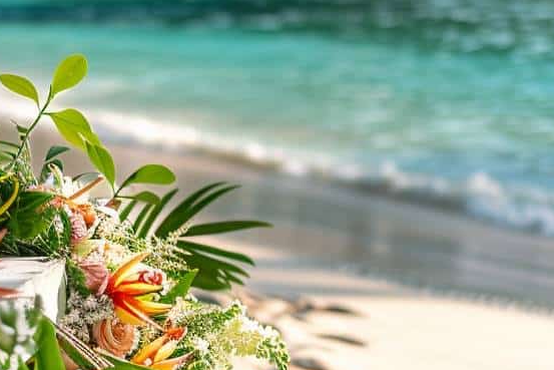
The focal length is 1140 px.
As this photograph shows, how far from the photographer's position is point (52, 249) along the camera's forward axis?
193 cm

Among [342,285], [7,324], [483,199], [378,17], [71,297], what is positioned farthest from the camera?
[378,17]

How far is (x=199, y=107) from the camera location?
404 inches

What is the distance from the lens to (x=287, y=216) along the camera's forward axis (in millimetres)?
6166

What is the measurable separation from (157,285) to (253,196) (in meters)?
4.56

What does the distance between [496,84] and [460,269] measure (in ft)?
22.0

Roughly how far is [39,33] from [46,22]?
1.35 m

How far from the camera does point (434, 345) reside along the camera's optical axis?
3.98 m

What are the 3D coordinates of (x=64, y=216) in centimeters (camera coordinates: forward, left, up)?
(197, 36, -5)

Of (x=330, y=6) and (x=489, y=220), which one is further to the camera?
(x=330, y=6)

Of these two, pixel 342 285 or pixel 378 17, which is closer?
pixel 342 285

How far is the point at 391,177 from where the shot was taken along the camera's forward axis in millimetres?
7318

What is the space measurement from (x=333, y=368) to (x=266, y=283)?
1.23m

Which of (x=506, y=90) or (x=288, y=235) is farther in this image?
(x=506, y=90)

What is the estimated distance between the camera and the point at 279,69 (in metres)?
12.8

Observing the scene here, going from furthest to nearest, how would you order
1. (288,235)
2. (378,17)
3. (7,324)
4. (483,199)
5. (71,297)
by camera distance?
(378,17)
(483,199)
(288,235)
(71,297)
(7,324)

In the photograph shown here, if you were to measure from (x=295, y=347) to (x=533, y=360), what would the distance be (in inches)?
33.5

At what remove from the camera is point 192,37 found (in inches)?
617

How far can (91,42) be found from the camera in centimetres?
1515

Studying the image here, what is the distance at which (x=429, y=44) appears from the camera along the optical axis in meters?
15.0

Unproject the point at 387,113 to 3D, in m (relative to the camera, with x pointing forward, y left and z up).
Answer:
(10.00, -0.96, 0.62)

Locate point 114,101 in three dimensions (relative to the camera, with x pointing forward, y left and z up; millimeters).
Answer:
(10536, 1496, 767)

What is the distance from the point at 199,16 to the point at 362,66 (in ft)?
18.1
